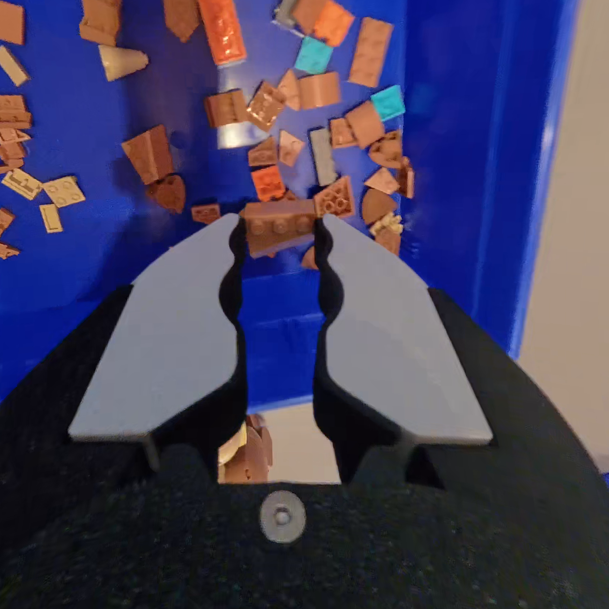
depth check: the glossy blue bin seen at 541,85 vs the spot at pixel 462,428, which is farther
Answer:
glossy blue bin seen at 541,85
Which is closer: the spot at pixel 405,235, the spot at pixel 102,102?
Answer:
spot at pixel 102,102
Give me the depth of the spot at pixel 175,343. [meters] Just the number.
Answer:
0.079
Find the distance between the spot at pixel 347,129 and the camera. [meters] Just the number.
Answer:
0.214
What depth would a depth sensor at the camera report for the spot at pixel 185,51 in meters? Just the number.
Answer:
0.181
